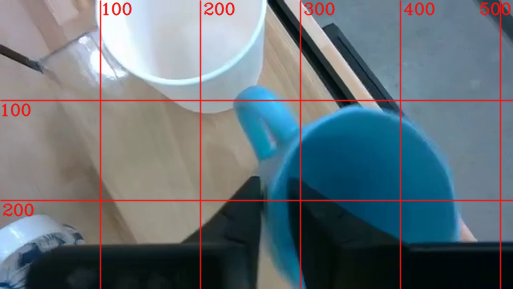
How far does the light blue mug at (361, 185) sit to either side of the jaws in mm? 49 mm to the right
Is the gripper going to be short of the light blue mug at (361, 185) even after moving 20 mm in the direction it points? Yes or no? yes
